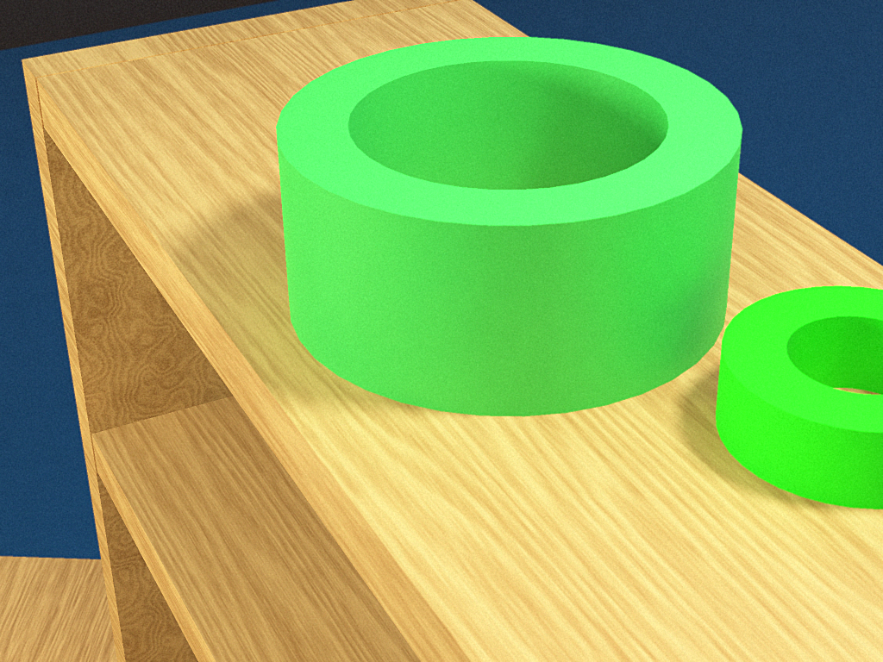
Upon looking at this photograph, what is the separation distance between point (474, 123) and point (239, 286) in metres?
0.075

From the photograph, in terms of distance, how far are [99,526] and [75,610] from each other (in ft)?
0.465

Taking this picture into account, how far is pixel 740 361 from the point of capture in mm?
344

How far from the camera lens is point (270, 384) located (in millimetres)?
374

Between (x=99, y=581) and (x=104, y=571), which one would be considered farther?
(x=99, y=581)

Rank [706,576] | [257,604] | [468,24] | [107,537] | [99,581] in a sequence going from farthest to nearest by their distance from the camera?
[99,581]
[107,537]
[468,24]
[257,604]
[706,576]

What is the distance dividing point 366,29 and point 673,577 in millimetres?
311

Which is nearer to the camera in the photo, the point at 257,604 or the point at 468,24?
the point at 257,604

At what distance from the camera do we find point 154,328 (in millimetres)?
604

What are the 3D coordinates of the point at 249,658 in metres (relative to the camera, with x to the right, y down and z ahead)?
(-0.060, 0.102, 0.505)

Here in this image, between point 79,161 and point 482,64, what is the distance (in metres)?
0.154

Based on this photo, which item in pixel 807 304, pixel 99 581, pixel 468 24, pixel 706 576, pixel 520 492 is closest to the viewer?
pixel 706 576

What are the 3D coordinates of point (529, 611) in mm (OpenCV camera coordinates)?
(17, 53, 305)

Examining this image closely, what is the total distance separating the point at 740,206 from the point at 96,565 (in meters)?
0.459

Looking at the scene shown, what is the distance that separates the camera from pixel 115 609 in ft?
2.176

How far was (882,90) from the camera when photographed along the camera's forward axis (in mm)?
3130

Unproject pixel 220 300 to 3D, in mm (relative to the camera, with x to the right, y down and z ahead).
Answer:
(-56, -8, 409)

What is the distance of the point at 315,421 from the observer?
14.21 inches

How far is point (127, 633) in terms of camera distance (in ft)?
2.182

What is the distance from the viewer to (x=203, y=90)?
1.729ft

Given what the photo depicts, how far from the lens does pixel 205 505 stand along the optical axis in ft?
1.881

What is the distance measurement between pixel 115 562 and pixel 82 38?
116.39 inches
